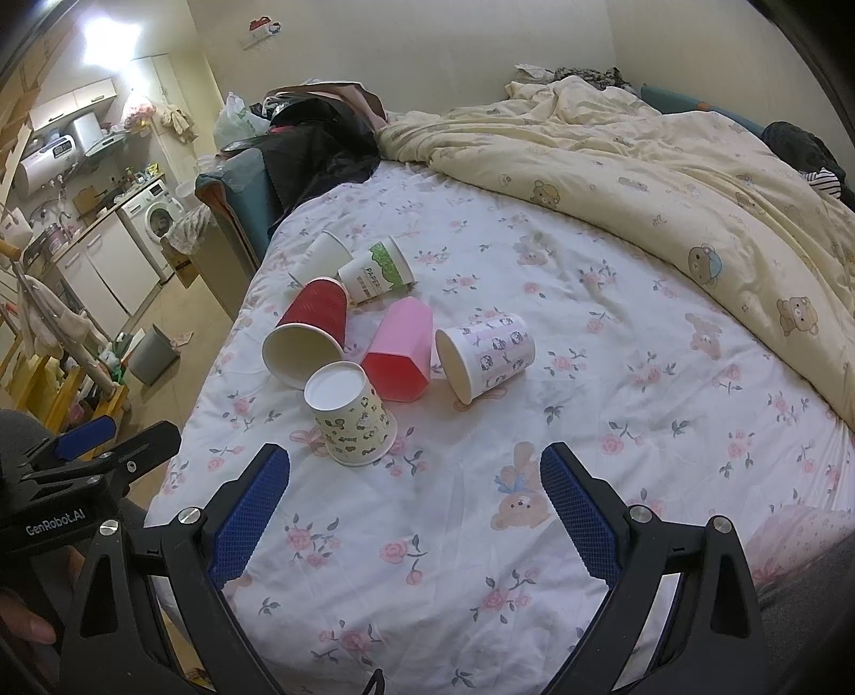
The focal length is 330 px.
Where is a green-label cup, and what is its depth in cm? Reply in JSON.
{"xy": [377, 273], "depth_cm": 40.1}
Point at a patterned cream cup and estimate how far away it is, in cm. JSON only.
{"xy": [353, 420], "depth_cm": 25.2}
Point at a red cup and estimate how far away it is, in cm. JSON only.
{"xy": [310, 332], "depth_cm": 30.3}
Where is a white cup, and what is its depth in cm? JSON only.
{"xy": [321, 254], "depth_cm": 44.0}
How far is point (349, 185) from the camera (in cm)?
75.8
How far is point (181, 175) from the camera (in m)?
2.112
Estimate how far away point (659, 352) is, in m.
0.274
